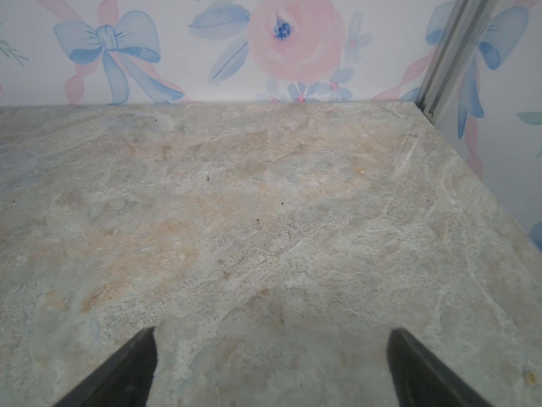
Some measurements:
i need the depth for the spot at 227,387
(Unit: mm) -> I'd say 155 millimeters.
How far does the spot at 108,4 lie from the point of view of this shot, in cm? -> Somewhere near 33.2 centimeters.
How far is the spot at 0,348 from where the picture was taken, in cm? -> Approximately 17.0 centimeters.
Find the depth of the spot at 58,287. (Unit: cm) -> Around 19.7 centimeters.
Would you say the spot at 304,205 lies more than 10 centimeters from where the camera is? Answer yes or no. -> yes
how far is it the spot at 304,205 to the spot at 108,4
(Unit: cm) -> 36.7 centimeters or so.
